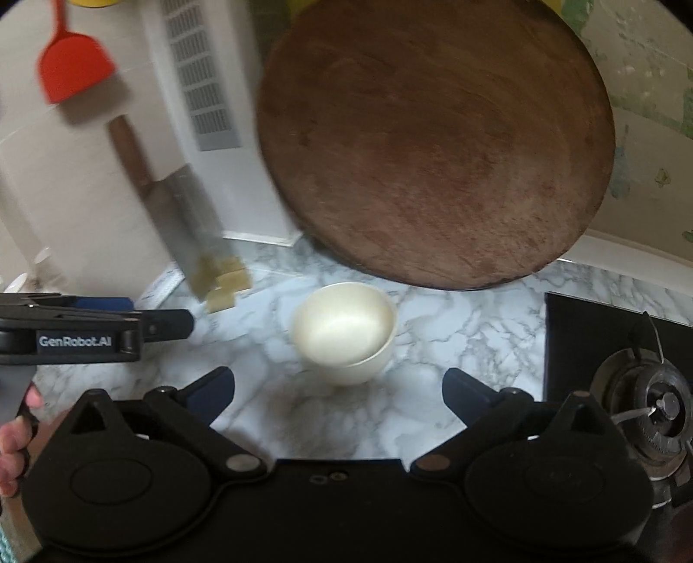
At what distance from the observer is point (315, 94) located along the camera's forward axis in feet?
0.91

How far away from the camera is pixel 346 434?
0.31m

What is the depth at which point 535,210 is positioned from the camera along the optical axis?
0.939 ft

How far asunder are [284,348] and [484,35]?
400 mm

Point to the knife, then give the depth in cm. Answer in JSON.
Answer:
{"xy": [191, 217], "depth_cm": 42.7}

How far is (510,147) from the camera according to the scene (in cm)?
25.0

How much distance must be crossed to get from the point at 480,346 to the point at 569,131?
25.8 centimetres

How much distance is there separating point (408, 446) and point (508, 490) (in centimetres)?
26.9

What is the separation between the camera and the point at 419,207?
341mm

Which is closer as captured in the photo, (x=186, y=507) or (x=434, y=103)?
(x=186, y=507)

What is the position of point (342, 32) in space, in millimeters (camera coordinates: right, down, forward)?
(2, -236, 219)

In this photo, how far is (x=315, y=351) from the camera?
1.262ft

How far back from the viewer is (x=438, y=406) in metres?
0.31

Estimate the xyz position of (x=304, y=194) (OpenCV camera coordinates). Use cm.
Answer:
(-4.4, -12.3, 37.9)

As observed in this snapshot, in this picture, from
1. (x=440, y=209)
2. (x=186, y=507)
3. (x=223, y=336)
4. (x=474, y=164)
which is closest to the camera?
(x=186, y=507)

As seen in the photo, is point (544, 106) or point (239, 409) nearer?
point (544, 106)

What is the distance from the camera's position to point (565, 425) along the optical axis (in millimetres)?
63

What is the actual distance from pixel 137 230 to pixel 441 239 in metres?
0.39
